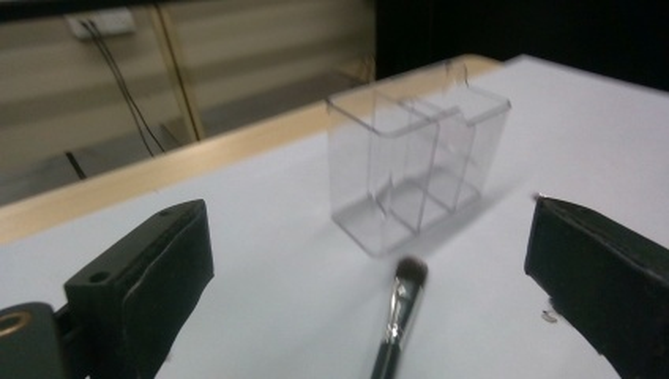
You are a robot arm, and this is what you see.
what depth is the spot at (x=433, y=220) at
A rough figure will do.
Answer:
0.26 m.
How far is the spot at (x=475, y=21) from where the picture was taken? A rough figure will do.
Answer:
1.11 m.
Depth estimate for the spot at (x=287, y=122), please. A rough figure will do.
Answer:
0.46 m.
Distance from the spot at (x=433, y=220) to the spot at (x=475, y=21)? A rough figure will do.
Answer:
1.09 m.
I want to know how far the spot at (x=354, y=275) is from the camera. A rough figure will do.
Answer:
0.23 m.
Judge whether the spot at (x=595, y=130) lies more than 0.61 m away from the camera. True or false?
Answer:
False.
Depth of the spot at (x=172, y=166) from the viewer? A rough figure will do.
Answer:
0.38 m.
